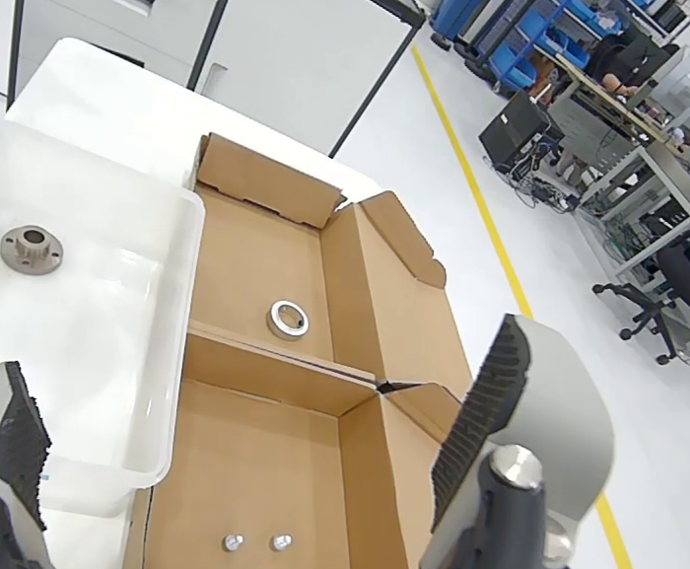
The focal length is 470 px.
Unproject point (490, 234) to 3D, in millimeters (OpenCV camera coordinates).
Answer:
(854, -296, 3075)

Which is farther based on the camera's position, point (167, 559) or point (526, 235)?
point (526, 235)

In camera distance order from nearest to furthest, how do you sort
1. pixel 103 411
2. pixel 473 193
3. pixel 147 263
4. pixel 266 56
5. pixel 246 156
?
pixel 103 411, pixel 147 263, pixel 246 156, pixel 266 56, pixel 473 193

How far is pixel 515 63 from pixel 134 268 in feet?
19.267

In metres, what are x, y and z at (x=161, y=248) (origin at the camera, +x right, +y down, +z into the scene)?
(-0.202, -0.039, 0.493)

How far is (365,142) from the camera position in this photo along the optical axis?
10.098 ft

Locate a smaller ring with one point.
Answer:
(288,317)

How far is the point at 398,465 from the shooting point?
0.437m

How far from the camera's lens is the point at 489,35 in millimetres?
5696

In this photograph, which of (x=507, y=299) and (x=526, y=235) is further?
(x=526, y=235)

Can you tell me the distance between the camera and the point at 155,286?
0.482 meters

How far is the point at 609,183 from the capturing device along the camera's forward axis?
440.2 centimetres

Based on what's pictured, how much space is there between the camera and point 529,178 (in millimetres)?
4069

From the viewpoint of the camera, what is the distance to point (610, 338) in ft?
10.032

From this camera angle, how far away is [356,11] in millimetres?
997

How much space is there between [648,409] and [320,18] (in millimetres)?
2713

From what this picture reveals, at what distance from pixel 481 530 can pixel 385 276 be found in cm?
60.7

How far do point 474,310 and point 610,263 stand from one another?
2101 mm
